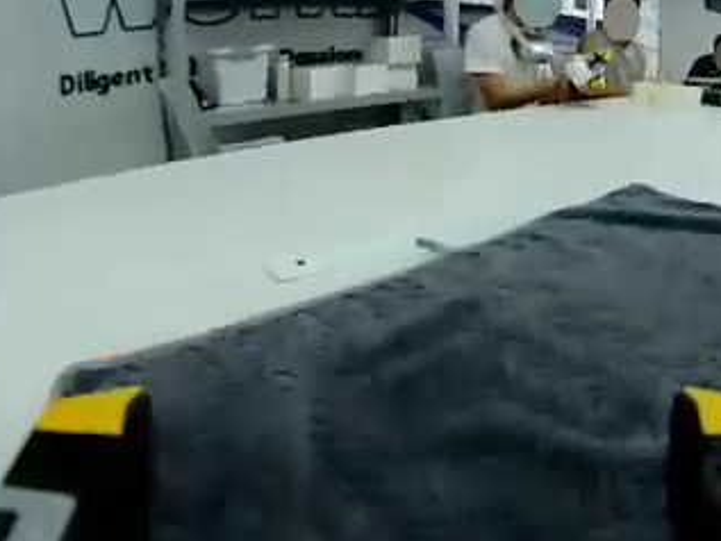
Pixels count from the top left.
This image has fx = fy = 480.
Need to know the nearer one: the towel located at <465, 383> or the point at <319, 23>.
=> the towel located at <465, 383>
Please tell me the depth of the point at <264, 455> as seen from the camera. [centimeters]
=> 24 cm
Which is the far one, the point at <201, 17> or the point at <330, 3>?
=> the point at <330, 3>
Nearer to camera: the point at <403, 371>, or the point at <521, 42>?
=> the point at <403, 371>
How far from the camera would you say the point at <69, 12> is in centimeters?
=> 182 cm
